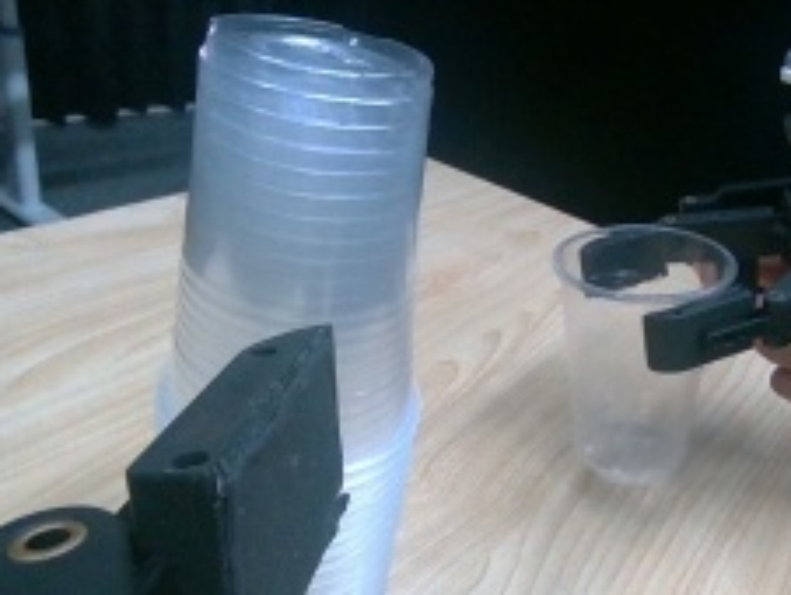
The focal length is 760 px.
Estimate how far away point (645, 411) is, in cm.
30.2
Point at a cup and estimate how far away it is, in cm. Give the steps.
Pixel: (642, 267)
Edge pixels: (591, 466), (654, 226)
Size in the image = sqrt((654 - 591)**2 + (466 - 226)**2) = 248 px
Physical size ~ 10.6 cm
Distance from the camera = focal length * physical size / size in the image = 760 * 10.6 / 248 = 32.5 cm
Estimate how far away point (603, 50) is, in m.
1.016
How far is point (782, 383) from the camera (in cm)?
35.0
